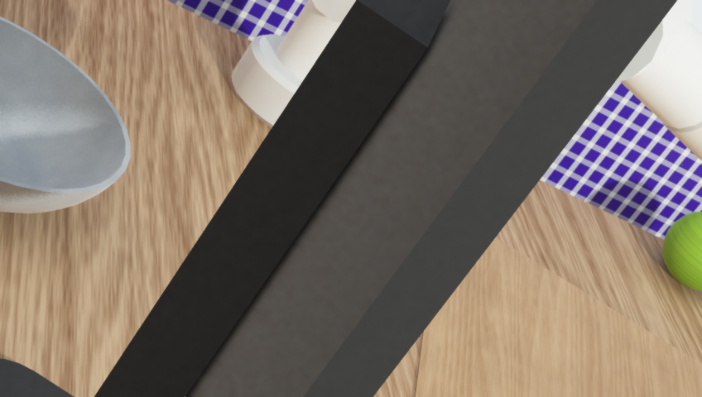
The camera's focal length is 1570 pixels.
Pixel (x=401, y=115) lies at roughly 40.6 cm from the camera.
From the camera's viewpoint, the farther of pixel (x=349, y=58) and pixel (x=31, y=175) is pixel (x=31, y=175).
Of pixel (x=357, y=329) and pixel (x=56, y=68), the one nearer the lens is pixel (x=357, y=329).
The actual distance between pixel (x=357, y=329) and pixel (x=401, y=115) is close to 19.3 cm.
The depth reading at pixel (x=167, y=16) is 109.0 cm.
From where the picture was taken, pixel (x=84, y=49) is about 98.2 cm away.
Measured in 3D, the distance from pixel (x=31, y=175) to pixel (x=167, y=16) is 29.3 cm.
